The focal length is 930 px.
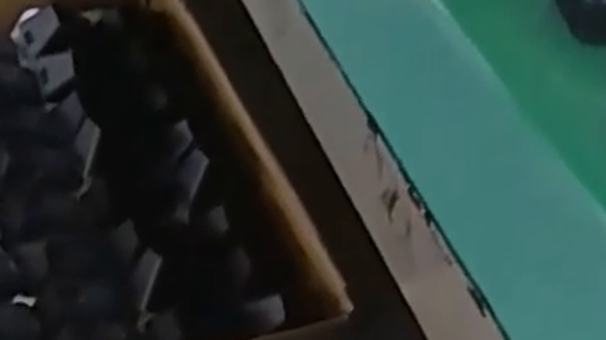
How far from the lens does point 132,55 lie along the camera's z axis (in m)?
0.797

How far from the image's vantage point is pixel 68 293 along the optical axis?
27.38 inches

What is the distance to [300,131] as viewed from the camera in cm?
80.8

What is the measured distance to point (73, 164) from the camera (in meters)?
0.773

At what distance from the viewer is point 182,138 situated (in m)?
0.756

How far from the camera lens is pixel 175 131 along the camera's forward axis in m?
0.759

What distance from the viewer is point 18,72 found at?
788 millimetres

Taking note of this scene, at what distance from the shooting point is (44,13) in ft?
2.577

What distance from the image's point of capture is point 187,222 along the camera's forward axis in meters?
0.754
